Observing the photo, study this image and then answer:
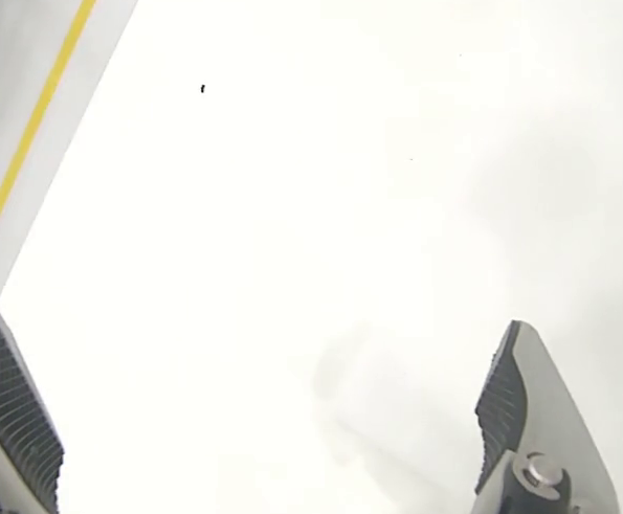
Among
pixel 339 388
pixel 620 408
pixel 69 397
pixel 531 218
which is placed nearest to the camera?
pixel 620 408

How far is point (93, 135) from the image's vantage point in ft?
1.065

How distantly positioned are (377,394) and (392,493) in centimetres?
3.8

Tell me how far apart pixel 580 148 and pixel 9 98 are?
7.917 ft

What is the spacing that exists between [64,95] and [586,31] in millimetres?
1969

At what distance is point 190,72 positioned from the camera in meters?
0.279

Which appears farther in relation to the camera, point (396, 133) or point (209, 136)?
point (209, 136)

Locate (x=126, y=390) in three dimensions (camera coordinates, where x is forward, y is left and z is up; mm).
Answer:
(276, 107, -77)

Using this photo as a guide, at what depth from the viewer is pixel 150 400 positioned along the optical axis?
263mm

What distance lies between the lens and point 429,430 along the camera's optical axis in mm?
183

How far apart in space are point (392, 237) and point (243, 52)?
129 mm

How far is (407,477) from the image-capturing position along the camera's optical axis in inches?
7.25

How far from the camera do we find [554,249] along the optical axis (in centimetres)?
17.0

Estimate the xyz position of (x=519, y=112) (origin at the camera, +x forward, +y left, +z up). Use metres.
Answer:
(0.183, -0.072, 0.050)

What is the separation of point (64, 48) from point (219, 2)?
190.3cm

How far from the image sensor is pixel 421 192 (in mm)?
198

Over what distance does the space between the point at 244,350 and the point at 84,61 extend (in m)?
1.851

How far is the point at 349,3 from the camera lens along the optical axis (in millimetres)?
227

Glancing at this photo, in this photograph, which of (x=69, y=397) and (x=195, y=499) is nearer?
(x=195, y=499)

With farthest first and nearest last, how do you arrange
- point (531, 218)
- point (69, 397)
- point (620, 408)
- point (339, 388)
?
point (69, 397) > point (339, 388) > point (531, 218) > point (620, 408)

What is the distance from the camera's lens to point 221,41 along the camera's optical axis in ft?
0.881

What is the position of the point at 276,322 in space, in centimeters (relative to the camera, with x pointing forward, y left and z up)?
(22.5, 1.6, -3.0)

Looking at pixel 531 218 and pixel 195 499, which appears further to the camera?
pixel 195 499
